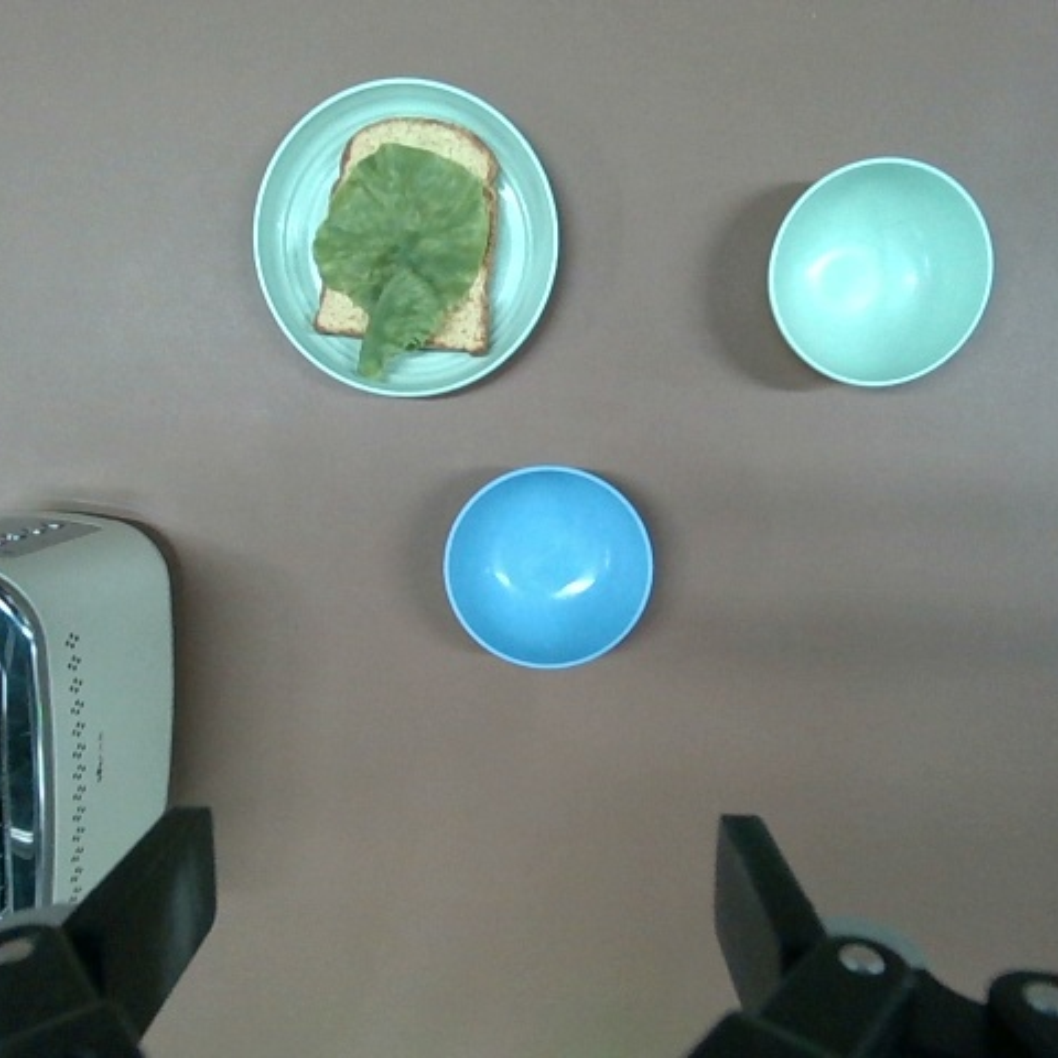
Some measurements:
Q1. Which image half, left or right, should the arm drop a lid in so it is on the other side from the part of the green plate seen at (300,177)?
A1. right

Q2. Would the test x > width / 2 evaluate to true for the green bowl seen at (882,252)?
A2. yes

